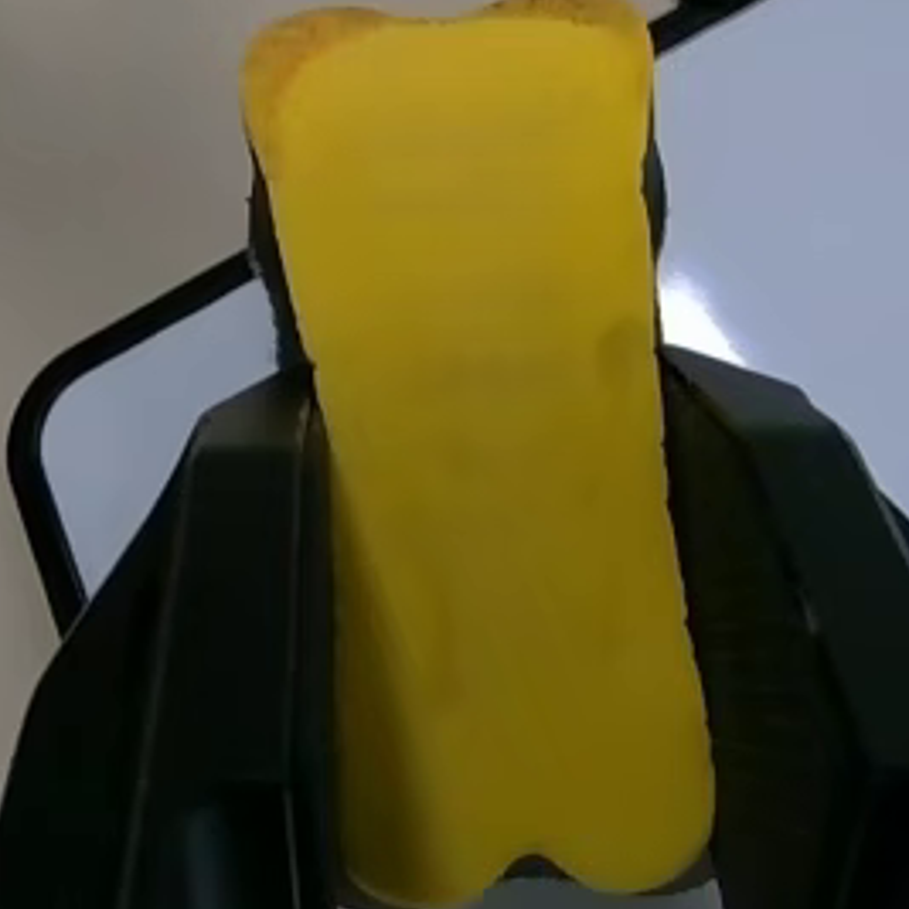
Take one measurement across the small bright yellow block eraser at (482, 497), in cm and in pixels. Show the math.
Physical size ~ 5.5 cm
Edge pixels: (443, 23), (512, 861)
Size in the image = sqrt((512 - 443)**2 + (861 - 23)**2) = 841 px
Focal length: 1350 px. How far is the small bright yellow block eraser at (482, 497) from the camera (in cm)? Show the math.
Distance from the camera = focal length * physical size / size in the image = 1350 * 5.5 / 841 = 8.8 cm
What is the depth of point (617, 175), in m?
0.092
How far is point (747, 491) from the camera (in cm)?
8.0
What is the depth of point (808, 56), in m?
0.167
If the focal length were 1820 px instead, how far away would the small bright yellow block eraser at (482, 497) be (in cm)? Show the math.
Distance from the camera = focal length * physical size / size in the image = 1820 * 5.5 / 841 = 11.9 cm
